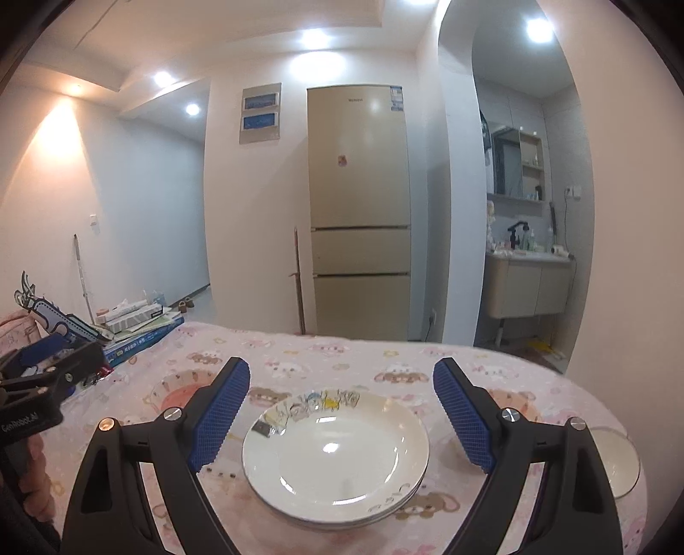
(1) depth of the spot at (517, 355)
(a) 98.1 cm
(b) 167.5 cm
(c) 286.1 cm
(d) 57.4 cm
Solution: b
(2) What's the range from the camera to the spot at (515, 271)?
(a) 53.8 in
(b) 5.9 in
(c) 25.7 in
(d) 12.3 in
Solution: a
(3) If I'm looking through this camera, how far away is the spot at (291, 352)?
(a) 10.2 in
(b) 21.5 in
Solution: b
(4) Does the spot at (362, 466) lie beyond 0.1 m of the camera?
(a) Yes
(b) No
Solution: a
